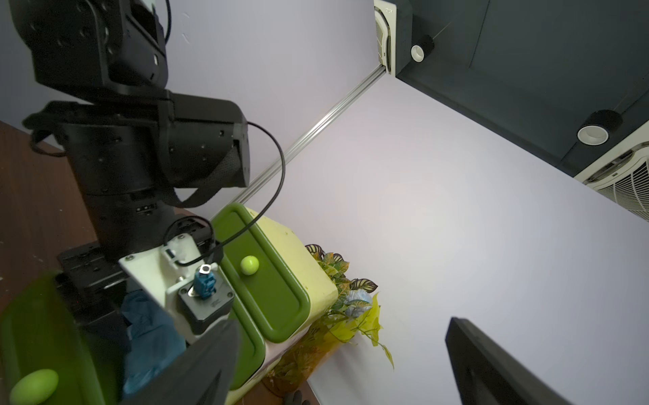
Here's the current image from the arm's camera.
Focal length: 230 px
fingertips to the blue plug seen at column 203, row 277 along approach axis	0.08 m
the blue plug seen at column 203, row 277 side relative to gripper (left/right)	left
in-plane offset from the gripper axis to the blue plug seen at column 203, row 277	left: 0.11 m and down: 0.05 m
